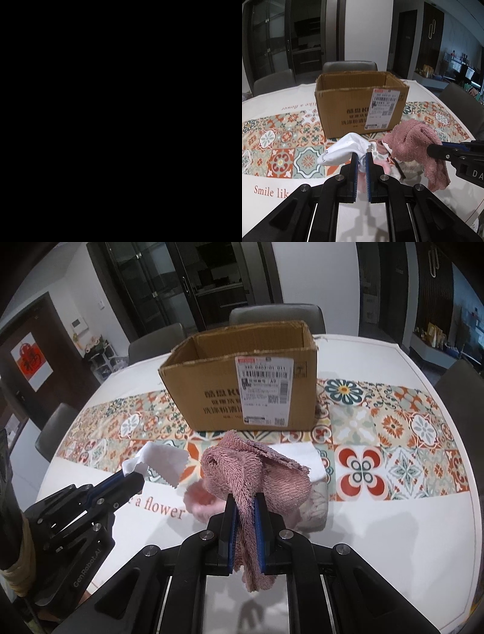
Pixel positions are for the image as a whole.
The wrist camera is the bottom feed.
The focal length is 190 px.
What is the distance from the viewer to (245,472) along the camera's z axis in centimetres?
12.3

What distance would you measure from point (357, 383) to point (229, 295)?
129.91 inches

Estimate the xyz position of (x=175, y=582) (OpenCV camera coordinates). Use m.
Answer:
(-0.025, 0.048, 0.051)

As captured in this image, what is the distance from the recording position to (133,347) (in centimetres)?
72.7

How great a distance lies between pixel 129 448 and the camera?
39.1cm

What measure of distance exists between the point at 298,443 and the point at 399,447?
0.647ft

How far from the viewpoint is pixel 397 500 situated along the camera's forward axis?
0.204m

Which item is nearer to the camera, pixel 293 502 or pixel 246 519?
pixel 246 519

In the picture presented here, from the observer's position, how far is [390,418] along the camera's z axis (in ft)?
0.932

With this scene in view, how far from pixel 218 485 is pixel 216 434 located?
220 millimetres

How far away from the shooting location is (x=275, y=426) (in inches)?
12.13

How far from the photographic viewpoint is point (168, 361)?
27.0 centimetres

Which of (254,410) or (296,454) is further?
(254,410)

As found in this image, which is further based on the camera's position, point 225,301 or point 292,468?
point 225,301

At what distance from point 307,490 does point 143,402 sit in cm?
53.9

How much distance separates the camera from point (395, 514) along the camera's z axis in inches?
7.62

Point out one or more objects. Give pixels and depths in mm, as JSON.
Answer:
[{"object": "open brown cardboard box", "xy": [242, 380], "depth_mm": 242}, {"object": "dusty-pink fuzzy towel", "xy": [250, 474], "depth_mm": 124}, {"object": "folded white cloth", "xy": [306, 459], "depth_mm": 243}, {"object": "pale printed pouch", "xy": [318, 504], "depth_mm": 207}, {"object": "patterned tablecloth", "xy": [393, 447], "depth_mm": 251}]

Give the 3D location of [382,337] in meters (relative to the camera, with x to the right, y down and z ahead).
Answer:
(2.077, -1.687, 1.838)
